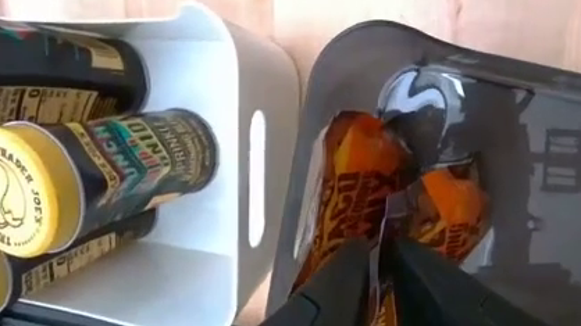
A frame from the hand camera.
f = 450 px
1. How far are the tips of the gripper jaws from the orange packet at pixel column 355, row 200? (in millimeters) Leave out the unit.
34
